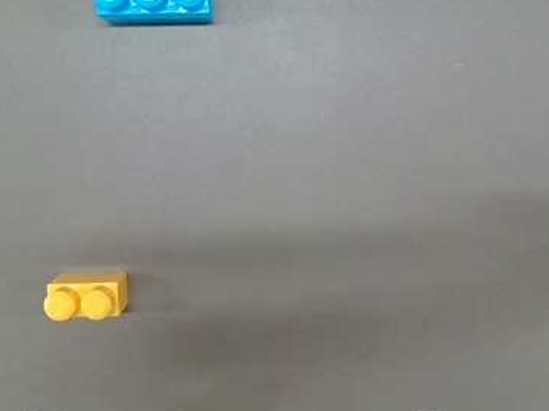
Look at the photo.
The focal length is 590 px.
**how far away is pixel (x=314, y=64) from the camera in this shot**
54.0 centimeters

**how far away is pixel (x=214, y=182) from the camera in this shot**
55.3 centimeters

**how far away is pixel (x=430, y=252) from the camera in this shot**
56.8 centimeters

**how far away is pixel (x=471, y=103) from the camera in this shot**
54.9 centimeters

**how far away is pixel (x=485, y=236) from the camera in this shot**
56.8 centimeters

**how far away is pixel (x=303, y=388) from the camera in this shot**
58.5 centimeters

